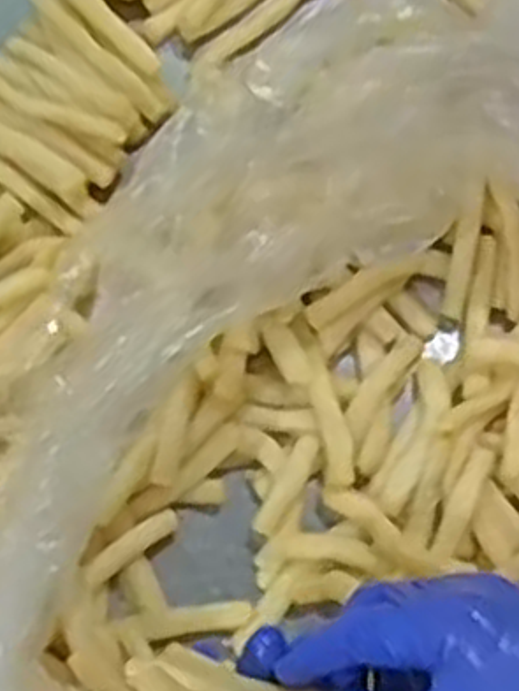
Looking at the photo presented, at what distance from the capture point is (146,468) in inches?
24.77

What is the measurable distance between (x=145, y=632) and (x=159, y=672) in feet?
0.58

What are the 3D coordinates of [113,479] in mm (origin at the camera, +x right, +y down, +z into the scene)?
(-75, 69, 625)

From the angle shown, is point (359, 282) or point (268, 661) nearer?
point (268, 661)

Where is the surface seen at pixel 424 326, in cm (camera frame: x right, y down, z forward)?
(9.1, -1.0, 66.9)

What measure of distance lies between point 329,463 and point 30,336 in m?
0.17

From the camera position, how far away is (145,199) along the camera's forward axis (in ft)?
2.05

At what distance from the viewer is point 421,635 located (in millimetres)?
421

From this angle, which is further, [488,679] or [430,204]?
[430,204]

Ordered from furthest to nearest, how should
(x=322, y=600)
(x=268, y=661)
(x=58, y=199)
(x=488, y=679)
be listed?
(x=58, y=199)
(x=322, y=600)
(x=268, y=661)
(x=488, y=679)

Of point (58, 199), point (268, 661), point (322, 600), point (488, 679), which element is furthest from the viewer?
point (58, 199)

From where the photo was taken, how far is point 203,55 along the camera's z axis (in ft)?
2.40

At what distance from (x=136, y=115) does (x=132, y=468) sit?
20.5 cm

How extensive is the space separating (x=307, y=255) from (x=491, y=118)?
0.11 metres

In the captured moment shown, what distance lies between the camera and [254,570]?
629 mm

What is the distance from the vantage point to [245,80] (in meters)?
0.64

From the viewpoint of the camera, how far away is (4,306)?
2.184ft

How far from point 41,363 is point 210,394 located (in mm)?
87

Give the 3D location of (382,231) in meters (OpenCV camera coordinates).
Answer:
(0.063, -0.058, 0.627)

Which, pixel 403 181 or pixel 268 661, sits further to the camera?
pixel 403 181

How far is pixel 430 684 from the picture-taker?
42.4 centimetres

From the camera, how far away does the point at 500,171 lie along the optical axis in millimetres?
630

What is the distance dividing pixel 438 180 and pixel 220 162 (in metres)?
0.11
